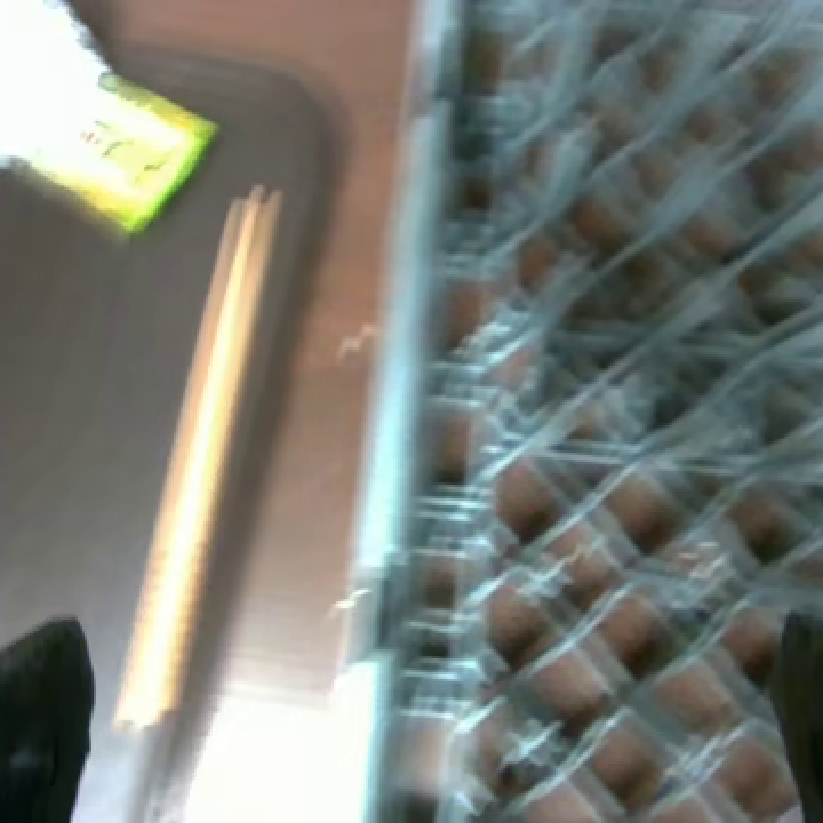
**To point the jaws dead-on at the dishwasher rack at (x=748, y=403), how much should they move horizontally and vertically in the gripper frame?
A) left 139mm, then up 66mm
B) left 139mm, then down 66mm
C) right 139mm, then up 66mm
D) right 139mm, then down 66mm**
D) right 139mm, then down 66mm

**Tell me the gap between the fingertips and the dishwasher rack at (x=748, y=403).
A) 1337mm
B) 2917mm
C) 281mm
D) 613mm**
C) 281mm

